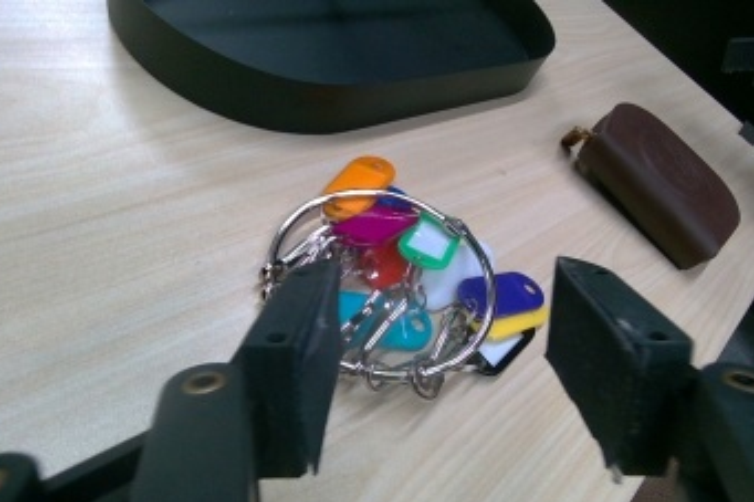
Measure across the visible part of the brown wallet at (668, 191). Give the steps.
Physical span ≈ 10.1 cm
Edge pixels: (599, 122), (722, 246)
Span in the image = √((722 - 599)² + (246 - 122)²) = 175 px
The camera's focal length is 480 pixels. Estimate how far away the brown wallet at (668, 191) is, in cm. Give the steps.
Depth = focal length · physical span / span in the image = 480 · 10.1 / 175 = 27.7 cm
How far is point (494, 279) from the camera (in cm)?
19.1
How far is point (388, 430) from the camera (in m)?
0.16
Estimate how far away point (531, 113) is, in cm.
32.8
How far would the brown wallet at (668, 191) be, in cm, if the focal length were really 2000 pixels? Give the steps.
Depth = focal length · physical span / span in the image = 2000 · 10.1 / 175 = 115.4 cm
